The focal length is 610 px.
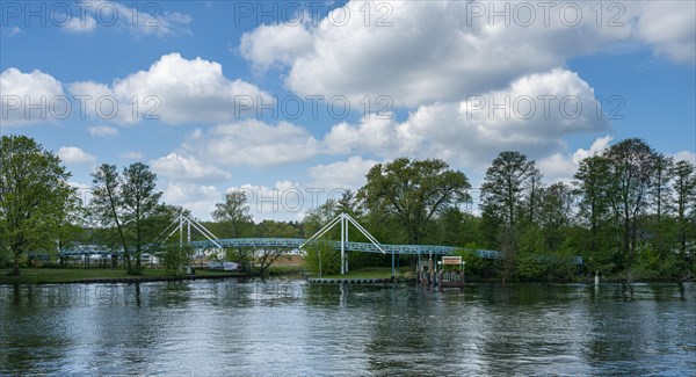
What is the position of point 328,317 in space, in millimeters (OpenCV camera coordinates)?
(-1094, 7359, 34812)

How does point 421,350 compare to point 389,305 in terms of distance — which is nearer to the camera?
point 421,350

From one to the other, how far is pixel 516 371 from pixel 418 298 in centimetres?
2911

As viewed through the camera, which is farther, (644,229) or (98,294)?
(644,229)

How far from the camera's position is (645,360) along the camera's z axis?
21.9 meters

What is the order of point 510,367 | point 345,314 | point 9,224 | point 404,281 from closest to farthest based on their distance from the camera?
1. point 510,367
2. point 345,314
3. point 9,224
4. point 404,281

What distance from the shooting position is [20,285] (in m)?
59.3

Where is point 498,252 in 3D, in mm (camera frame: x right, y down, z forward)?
(19005, 8072, 77062)

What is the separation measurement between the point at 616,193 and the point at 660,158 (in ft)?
22.8

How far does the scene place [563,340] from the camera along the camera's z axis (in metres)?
26.2

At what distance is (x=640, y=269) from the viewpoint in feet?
242

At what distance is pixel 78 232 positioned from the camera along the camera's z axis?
71.2 metres

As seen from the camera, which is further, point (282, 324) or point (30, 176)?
point (30, 176)

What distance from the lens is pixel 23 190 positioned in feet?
209

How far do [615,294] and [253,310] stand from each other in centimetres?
3231

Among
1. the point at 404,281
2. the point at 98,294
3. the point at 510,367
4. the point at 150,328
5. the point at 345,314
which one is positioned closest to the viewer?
the point at 510,367

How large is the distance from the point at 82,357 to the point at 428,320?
1788 centimetres

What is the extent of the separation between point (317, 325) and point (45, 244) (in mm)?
44145

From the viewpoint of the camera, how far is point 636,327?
30281 mm

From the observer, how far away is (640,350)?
78.1 ft

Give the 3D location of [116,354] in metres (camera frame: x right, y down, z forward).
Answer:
(-8.63, 6.18, 22.70)

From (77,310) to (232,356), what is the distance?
66.0ft

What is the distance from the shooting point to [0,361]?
69.5 feet
